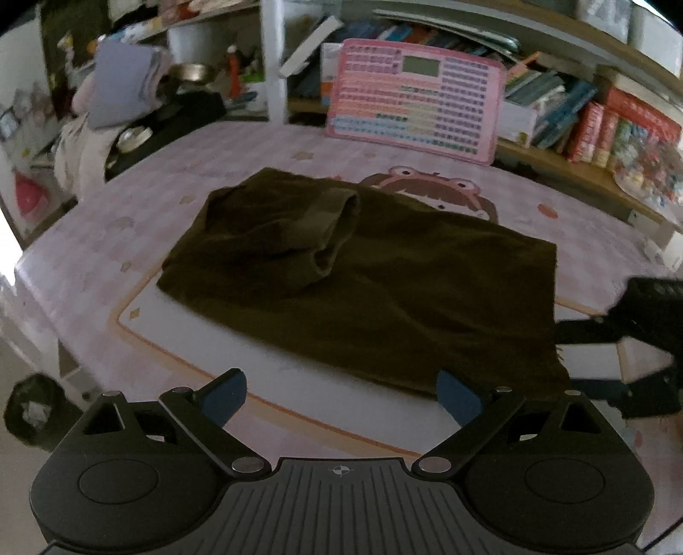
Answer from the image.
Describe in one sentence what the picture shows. A gripper faces a partly folded dark brown cloth on a pink checkered table, with another gripper reaching in from the right and shelves of books behind.
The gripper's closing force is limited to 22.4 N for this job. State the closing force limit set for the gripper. 22.4 N
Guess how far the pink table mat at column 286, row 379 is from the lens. The pink table mat at column 286, row 379 lies at roughly 226 mm from the camera.
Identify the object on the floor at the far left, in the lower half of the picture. A black trash bin
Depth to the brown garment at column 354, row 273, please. Along the camera's viewing axis, the brown garment at column 354, row 273 is 278 mm out.
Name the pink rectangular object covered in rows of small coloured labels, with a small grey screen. An educational chart board
